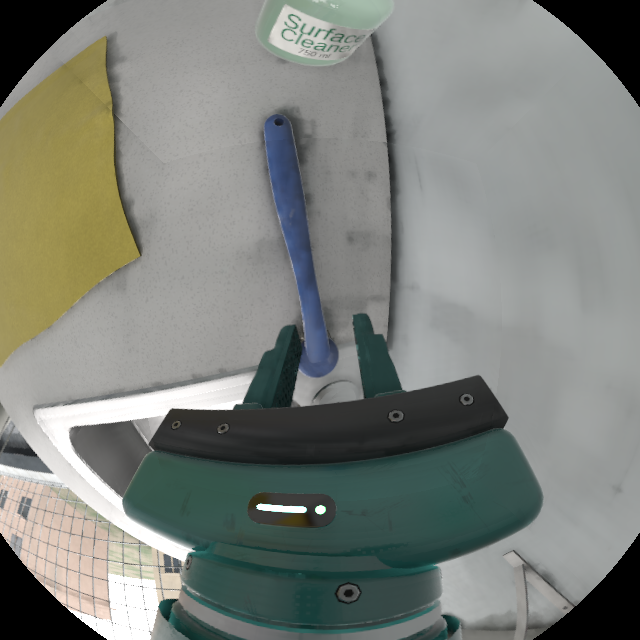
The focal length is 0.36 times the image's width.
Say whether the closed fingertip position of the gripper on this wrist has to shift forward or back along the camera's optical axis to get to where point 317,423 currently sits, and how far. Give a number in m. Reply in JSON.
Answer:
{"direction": "back", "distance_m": 0.094}

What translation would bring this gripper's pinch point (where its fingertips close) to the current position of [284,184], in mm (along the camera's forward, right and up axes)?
(5, -32, 113)

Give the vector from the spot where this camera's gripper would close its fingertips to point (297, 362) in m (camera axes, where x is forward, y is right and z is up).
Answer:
(-0.016, -0.018, -0.017)

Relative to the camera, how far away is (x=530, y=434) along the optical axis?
11.5 centimetres

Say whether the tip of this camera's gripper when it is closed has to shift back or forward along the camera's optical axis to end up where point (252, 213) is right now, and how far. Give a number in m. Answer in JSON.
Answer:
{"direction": "forward", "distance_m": 0.022}

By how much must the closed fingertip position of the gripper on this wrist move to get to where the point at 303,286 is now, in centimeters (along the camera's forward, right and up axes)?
(2.6, -1.7, 3.4)

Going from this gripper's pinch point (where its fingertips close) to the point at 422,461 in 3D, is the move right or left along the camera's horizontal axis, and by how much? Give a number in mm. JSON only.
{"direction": "right", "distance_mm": 18}

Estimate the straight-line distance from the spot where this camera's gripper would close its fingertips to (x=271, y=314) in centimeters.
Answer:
7.9

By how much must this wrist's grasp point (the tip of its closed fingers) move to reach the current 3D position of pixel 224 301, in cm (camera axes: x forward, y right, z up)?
(3.8, -8.8, 2.4)

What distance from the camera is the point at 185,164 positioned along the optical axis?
13.6 centimetres

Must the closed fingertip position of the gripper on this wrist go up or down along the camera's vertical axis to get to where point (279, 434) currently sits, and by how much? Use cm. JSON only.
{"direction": "down", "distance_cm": 2.3}

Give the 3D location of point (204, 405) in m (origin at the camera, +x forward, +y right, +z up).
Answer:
(0.213, -0.122, -0.091)

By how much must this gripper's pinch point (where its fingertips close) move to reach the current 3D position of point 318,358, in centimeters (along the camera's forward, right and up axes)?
(5.3, -0.6, -2.6)

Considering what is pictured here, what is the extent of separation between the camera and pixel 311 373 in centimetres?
20.9

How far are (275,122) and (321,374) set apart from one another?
233 millimetres

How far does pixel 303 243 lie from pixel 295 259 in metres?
0.014

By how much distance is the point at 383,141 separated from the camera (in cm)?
19.0

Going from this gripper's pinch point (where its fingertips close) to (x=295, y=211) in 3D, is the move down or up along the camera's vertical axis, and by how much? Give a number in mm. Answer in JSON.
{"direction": "up", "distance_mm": 92}

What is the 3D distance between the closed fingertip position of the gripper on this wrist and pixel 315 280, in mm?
49
